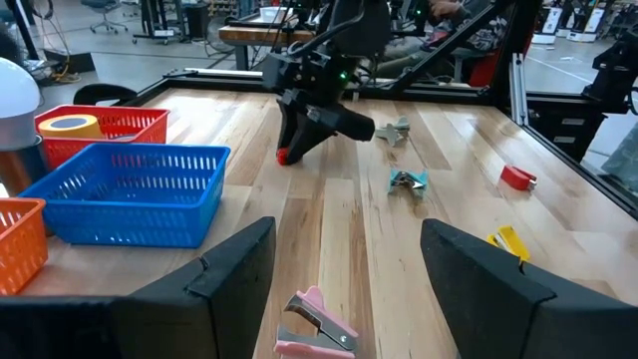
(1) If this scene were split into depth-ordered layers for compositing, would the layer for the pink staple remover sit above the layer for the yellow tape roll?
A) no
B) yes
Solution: B)
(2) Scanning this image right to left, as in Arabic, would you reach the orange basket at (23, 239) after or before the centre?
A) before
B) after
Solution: B)
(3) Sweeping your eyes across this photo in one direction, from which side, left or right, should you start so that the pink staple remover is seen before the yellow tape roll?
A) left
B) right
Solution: B)
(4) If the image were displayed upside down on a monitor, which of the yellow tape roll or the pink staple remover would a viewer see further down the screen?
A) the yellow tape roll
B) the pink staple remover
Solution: A)
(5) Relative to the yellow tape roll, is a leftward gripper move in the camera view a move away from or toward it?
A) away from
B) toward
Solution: B)
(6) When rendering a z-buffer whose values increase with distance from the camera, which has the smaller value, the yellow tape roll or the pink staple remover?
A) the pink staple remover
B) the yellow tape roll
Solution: A)
